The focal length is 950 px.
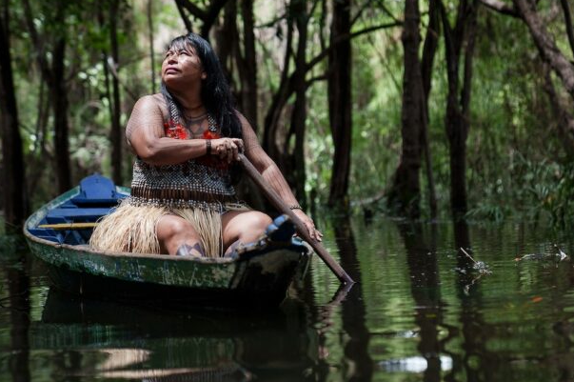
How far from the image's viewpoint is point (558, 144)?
1173 centimetres

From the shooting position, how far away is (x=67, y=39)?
1297 centimetres

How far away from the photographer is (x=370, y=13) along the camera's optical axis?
1317cm

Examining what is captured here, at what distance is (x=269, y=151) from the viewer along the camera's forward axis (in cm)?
1191

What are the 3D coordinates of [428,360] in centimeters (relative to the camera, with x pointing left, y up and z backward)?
(-42, -50, -280)

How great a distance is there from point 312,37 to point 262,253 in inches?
409

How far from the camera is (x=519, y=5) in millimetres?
8235

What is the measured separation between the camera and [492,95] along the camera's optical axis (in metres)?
12.7

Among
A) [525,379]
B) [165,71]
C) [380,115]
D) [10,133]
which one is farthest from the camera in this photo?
[380,115]

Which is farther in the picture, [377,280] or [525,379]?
[377,280]

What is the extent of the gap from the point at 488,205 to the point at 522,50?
3.42 meters

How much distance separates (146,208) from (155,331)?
40.6 inches

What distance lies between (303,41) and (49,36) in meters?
6.92

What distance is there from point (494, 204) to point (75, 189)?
488cm

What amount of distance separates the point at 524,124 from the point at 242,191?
3.70m

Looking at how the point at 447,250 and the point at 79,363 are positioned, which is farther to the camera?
the point at 447,250

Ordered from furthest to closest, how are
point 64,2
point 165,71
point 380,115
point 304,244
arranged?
point 380,115 > point 64,2 > point 165,71 > point 304,244

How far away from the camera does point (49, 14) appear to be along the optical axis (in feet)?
40.5

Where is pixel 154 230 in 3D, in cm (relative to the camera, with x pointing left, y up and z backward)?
(61, -18, -441)

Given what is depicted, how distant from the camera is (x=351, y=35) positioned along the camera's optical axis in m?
11.5

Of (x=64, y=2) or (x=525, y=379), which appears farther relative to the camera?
(x=64, y=2)

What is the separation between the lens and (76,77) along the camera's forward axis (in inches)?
749

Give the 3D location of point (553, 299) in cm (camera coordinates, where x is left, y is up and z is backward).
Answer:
(-107, -44, -380)
